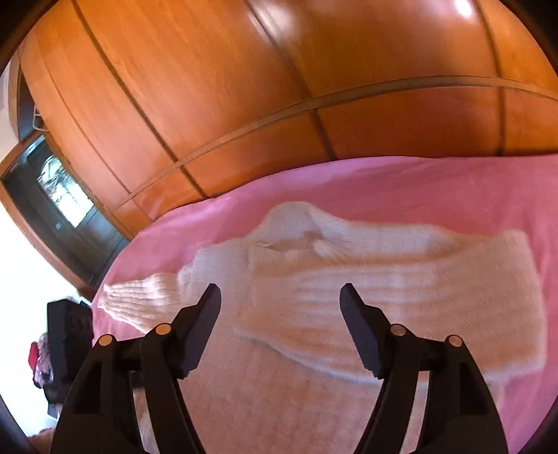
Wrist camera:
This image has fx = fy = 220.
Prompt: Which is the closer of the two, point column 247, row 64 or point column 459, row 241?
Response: point column 459, row 241

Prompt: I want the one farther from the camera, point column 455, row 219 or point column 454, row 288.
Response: point column 455, row 219

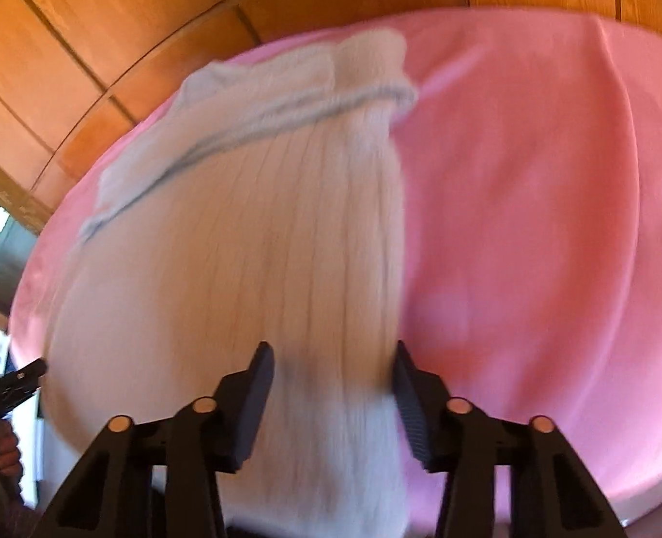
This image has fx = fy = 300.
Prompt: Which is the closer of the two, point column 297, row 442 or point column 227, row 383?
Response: point column 227, row 383

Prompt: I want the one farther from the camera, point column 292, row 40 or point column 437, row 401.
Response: point column 292, row 40

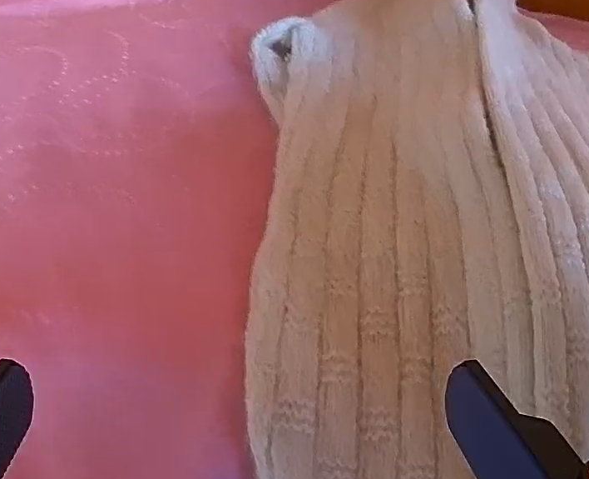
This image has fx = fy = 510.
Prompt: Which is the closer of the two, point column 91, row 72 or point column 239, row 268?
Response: point column 239, row 268

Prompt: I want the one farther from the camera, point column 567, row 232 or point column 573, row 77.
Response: point column 573, row 77

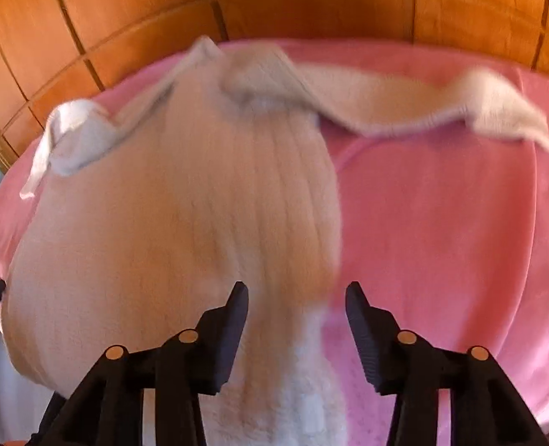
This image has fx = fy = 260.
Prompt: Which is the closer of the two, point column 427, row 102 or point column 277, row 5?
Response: point column 427, row 102

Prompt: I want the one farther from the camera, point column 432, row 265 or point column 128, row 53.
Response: point column 128, row 53

